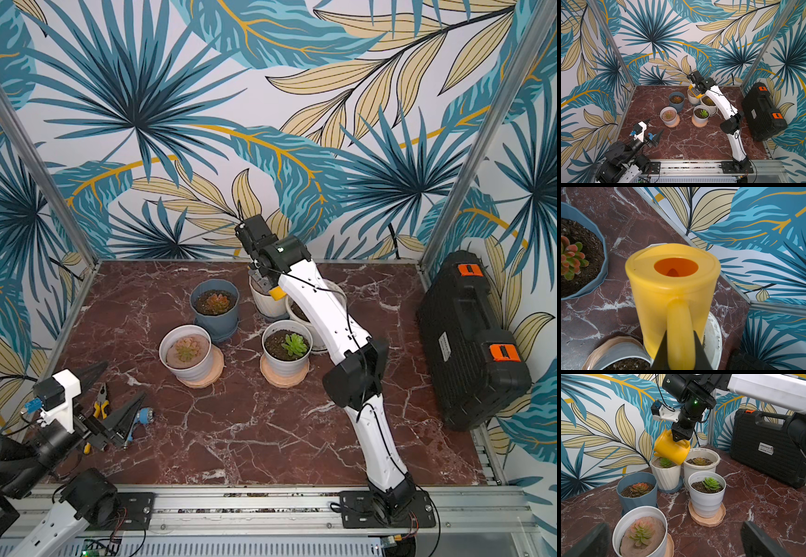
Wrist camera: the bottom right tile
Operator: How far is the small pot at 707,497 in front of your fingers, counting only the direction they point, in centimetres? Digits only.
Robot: 26.2
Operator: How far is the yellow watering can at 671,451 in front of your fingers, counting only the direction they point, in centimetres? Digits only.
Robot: 39.3
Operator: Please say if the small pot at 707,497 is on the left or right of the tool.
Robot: right
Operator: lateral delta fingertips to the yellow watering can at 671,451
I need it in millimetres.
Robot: left: 13
